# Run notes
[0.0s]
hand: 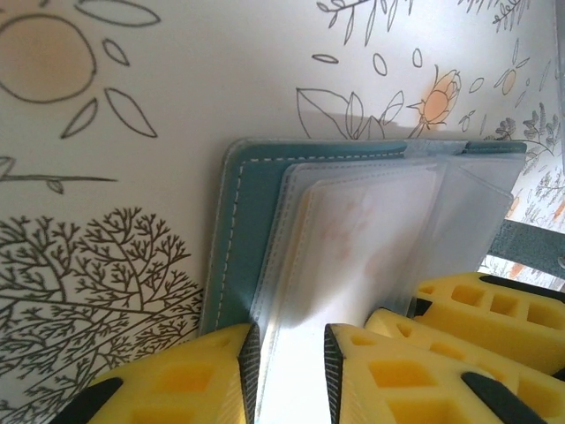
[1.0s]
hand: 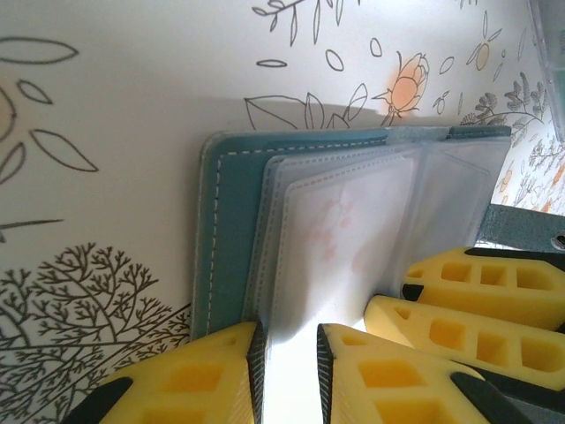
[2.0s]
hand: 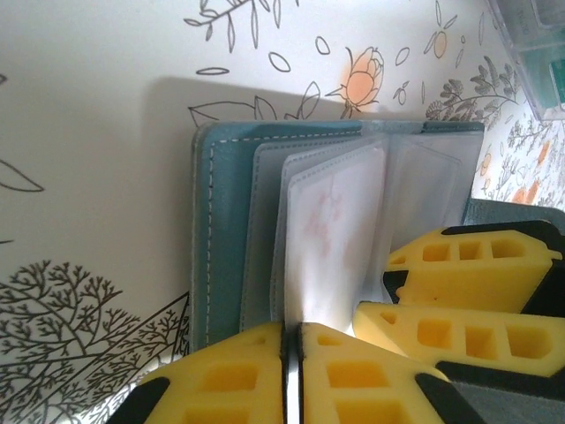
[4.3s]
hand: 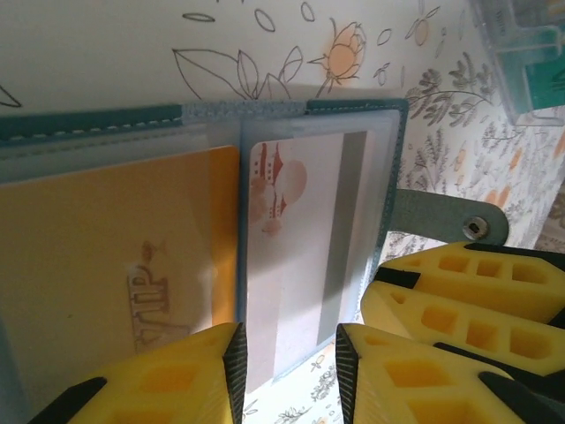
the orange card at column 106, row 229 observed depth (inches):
2.6
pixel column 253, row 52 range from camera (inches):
3.5
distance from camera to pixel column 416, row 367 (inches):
2.7
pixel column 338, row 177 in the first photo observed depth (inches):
3.6
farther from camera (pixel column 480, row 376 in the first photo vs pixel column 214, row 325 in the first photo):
pixel column 214, row 325 in the first photo
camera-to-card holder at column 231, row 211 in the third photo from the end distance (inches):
3.1
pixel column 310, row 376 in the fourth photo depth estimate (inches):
7.0
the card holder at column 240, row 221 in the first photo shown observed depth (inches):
3.0
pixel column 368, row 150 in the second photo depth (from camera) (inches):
4.3
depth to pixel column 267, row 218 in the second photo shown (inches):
3.5
